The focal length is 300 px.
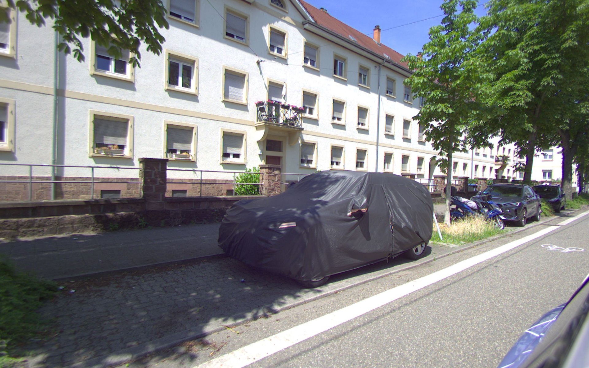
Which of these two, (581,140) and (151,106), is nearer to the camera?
(151,106)

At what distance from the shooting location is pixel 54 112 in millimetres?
10826

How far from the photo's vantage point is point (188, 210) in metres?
7.94

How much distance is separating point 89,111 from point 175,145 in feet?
11.5

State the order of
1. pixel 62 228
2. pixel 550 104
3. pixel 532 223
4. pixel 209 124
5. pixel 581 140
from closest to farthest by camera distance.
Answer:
1. pixel 62 228
2. pixel 532 223
3. pixel 209 124
4. pixel 550 104
5. pixel 581 140

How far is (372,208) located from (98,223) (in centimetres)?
582

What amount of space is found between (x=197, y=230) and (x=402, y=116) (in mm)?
23079

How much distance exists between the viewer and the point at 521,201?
1110 centimetres

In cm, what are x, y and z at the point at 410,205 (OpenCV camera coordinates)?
(228, 46, 581)

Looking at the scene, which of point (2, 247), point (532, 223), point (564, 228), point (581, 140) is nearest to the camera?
point (2, 247)

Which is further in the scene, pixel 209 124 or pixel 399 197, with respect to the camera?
pixel 209 124

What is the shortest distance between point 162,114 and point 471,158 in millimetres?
35294

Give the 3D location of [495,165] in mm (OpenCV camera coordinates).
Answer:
(28155, -2021, 41782)

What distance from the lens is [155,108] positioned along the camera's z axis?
43.0 ft

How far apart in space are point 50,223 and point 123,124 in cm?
732

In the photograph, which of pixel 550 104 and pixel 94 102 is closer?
pixel 94 102

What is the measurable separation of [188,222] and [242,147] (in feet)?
28.1

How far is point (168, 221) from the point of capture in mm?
7606

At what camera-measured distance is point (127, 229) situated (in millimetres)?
6981

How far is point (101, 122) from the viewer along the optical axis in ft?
39.3

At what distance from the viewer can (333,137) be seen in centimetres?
2041

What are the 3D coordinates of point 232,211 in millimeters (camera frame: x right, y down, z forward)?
(-916, 461, 4779)

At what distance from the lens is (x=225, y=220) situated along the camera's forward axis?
4751 millimetres
